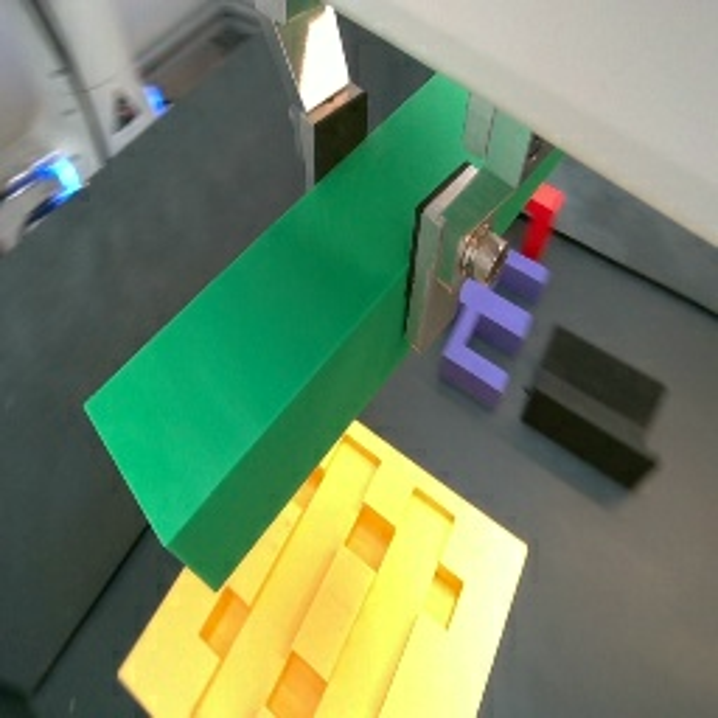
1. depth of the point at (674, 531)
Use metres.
0.42
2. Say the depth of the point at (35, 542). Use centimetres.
36
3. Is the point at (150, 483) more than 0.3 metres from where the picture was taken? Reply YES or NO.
NO
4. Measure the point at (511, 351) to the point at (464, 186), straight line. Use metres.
0.41
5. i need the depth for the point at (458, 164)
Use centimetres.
16
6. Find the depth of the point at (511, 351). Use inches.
20
